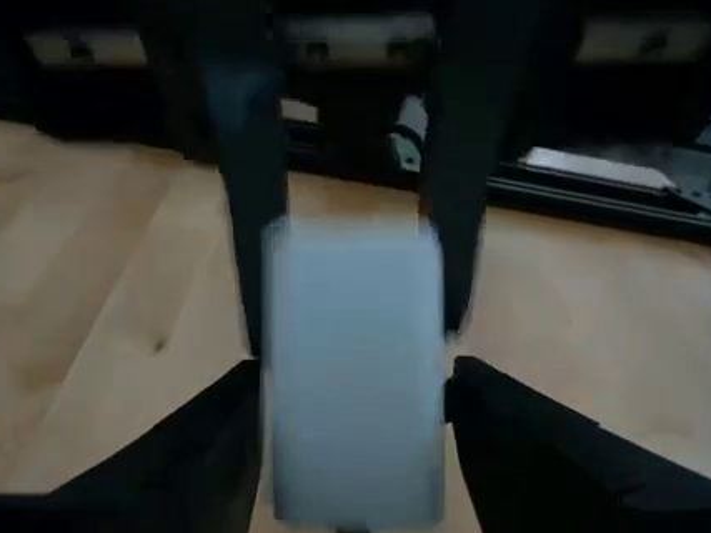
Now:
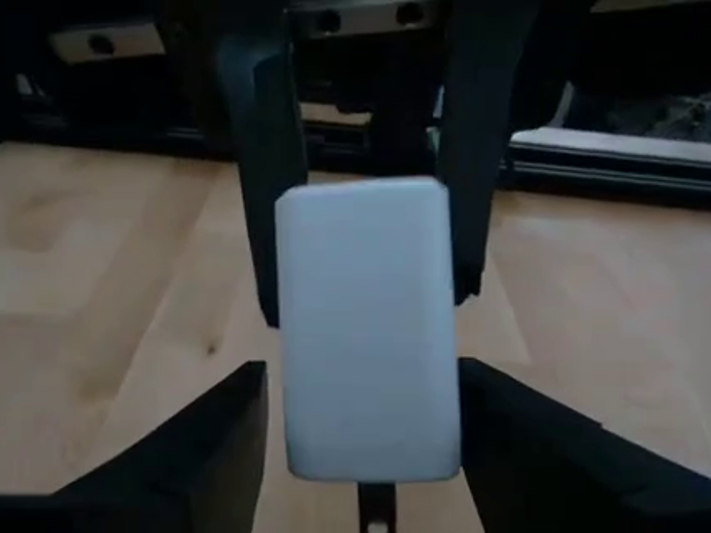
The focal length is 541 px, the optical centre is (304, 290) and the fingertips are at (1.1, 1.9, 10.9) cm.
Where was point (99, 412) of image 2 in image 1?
[41, 403]
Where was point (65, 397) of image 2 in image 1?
[7, 387]
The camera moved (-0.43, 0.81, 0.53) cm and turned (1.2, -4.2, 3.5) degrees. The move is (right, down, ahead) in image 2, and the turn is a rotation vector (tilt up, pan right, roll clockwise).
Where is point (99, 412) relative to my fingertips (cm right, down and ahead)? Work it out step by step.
Same point in image 1: (41, 403)
Lens distortion: small, but the shift is too small to rely on once the turn is undone
Depth ≈ 25.0 cm
Right of the camera = (x - centre x) × depth / focal length = (99 - 304) × 25.0 / 541 = -9.5 cm
Down from the camera = (y - centre y) × depth / focal length = (412 - 290) × 25.0 / 541 = 5.6 cm
From the fingertips = (right, down, depth) - fingertips = (-9.5, 5.6, 25.0) - (1.1, 1.9, 10.9) = (-10.6, 3.7, 14.1) cm
If I closed now, would that point be between the fingertips? no
